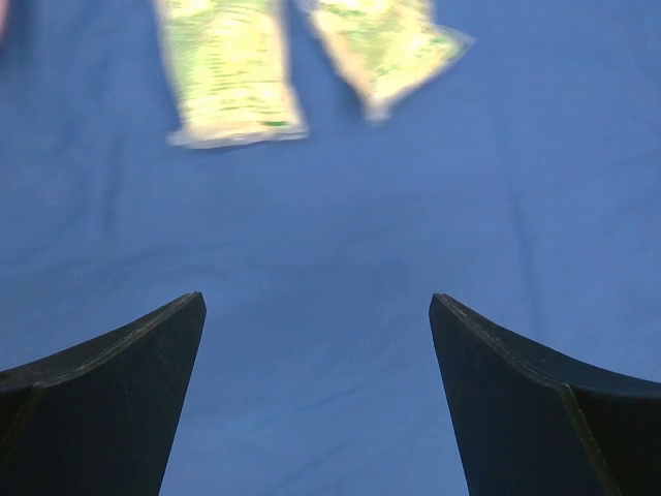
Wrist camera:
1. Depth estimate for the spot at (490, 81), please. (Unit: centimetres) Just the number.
30.1
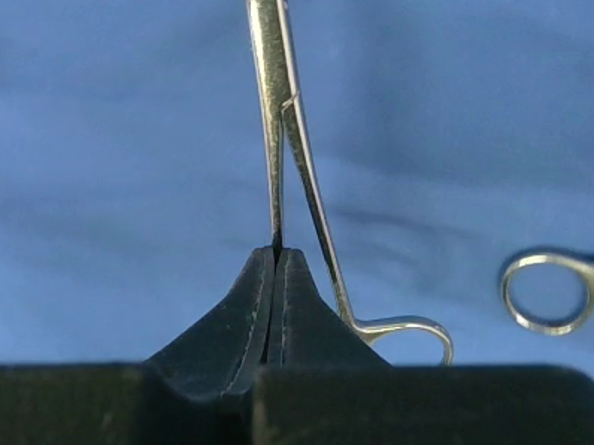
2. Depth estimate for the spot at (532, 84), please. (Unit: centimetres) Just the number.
13.9
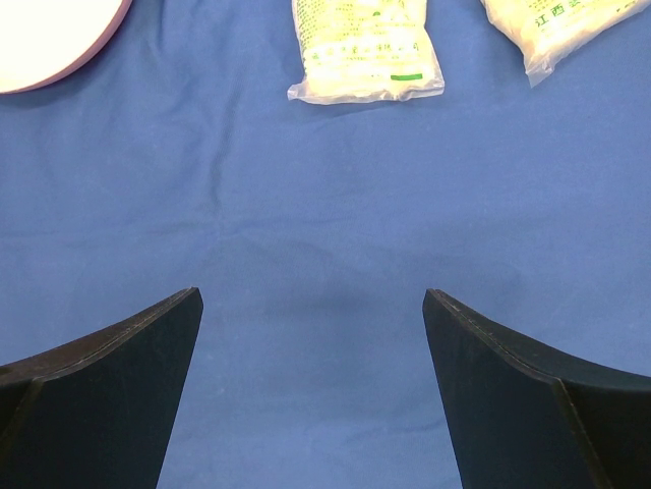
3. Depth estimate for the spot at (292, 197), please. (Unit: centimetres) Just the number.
24.8
